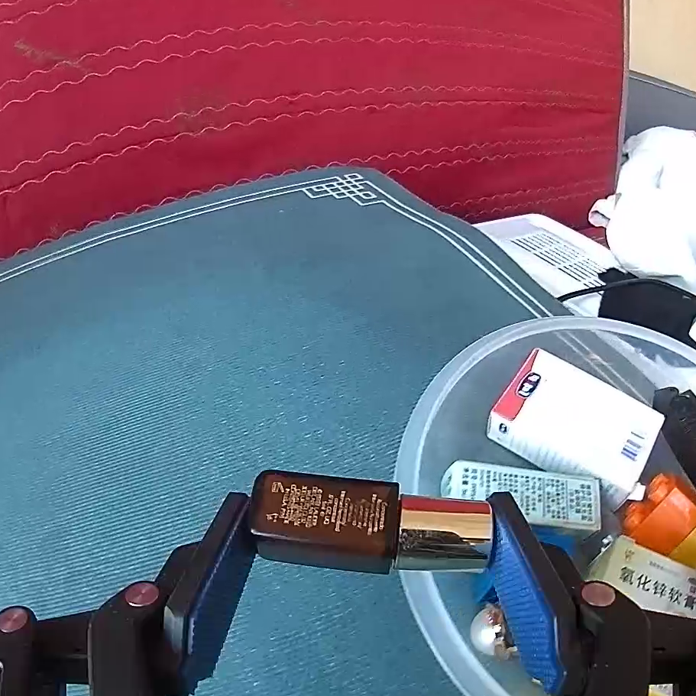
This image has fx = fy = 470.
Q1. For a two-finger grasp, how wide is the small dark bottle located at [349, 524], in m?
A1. around 0.022m

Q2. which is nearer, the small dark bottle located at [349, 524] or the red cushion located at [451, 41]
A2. the small dark bottle

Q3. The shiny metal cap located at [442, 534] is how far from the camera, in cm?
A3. around 10.4cm

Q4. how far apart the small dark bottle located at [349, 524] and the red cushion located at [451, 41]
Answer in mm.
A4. around 726mm

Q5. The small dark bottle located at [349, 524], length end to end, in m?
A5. around 0.058m

